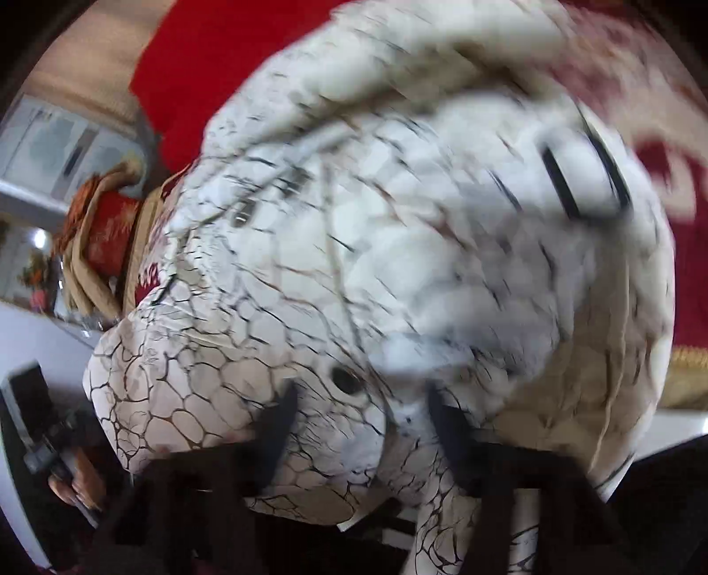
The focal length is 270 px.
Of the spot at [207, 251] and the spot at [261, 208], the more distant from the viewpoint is the spot at [207, 251].
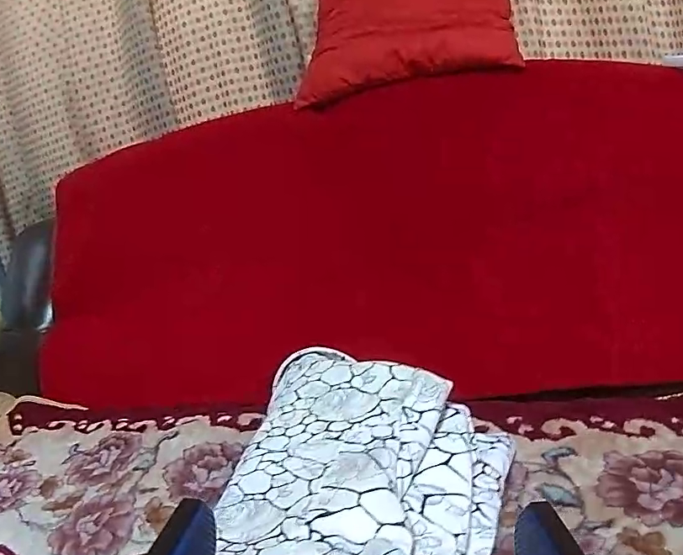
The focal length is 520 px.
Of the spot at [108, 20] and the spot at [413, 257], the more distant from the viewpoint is the spot at [108, 20].
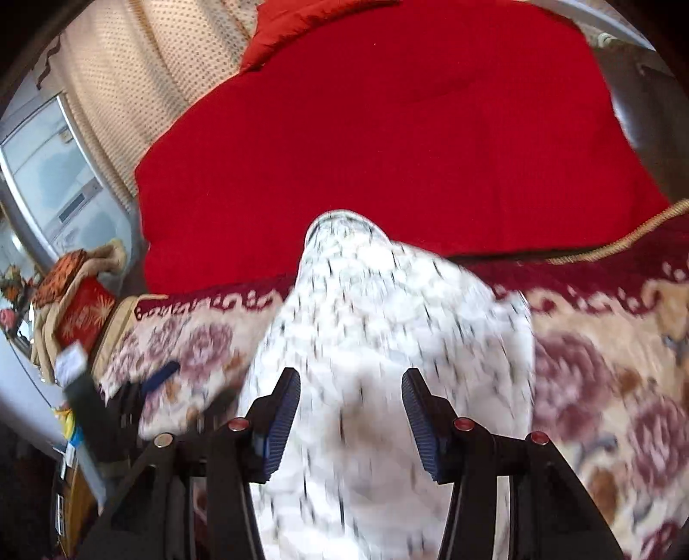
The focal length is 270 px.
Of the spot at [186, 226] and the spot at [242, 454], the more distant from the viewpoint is the spot at [186, 226].
